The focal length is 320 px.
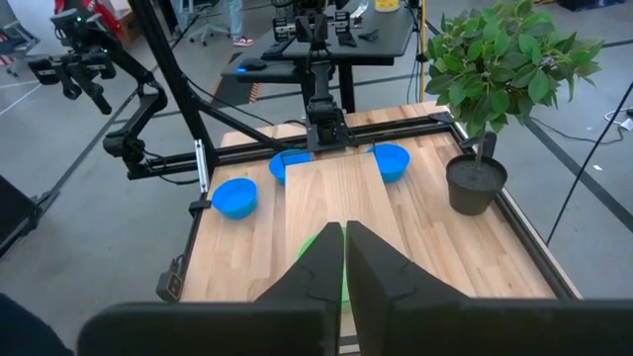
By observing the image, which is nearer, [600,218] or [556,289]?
[556,289]

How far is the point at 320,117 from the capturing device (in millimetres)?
899

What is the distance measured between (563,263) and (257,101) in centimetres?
249.2

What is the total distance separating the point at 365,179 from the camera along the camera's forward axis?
0.65m

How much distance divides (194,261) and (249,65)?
2.928 feet

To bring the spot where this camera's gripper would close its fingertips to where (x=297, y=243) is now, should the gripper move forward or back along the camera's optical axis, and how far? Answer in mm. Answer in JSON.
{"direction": "forward", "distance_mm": 445}

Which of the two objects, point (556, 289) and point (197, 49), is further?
point (197, 49)

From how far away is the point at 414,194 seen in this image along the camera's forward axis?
0.79 m

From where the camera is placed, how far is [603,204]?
1.66m

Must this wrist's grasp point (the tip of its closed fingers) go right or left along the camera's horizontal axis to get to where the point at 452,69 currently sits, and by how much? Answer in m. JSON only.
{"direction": "right", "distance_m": 0.200}

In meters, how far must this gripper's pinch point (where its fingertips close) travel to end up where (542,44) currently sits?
0.49

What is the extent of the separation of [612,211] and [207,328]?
2223 mm

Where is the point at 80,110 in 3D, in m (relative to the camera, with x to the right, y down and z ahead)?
(-2.511, -0.752, 3.427)

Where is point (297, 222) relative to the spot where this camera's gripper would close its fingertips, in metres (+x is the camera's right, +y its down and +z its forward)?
(-0.040, 0.059, 0.480)

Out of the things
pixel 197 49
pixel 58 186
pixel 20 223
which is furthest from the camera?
pixel 197 49

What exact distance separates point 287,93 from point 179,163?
6.918ft

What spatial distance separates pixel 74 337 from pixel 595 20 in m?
4.93

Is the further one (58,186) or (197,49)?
(197,49)

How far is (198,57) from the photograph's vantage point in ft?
13.13

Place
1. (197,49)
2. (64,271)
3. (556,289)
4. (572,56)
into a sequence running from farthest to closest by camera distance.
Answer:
(197,49) → (64,271) → (556,289) → (572,56)

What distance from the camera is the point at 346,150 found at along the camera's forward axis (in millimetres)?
950

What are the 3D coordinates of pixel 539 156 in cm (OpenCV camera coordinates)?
(139.6, -14.3, 195.5)

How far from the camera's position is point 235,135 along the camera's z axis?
108.1 cm

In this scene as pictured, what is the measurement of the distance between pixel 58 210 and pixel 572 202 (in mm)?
3263

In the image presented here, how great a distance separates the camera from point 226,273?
703 mm

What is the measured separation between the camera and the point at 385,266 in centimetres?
7.2

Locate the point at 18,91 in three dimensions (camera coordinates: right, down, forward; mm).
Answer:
(-3837, -1152, 4132)
